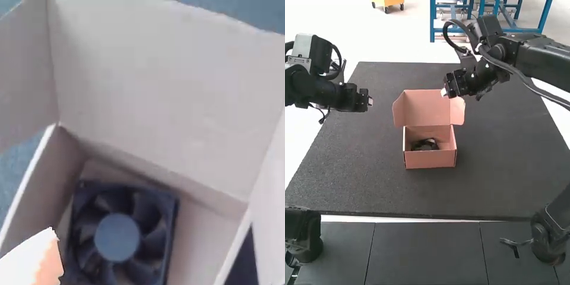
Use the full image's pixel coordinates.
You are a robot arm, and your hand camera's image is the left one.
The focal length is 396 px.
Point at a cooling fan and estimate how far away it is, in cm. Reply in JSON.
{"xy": [120, 239], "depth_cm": 32.5}
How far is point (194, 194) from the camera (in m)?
0.330
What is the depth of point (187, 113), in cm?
24.2
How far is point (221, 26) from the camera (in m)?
0.190
